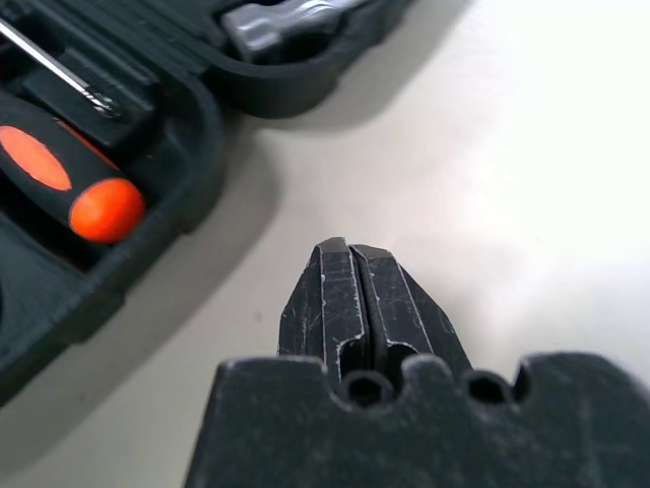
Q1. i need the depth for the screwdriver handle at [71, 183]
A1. Close to 11.7cm.

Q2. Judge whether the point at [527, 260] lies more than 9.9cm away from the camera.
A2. Yep.

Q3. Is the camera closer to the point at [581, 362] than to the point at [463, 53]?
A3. Yep.

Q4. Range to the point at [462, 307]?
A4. Close to 12.0cm.

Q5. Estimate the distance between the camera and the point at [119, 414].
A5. About 11.1cm.

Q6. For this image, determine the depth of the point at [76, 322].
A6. I'd say 10.6cm.

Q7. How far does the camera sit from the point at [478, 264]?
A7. The camera is 12.5cm from the point at [478, 264].

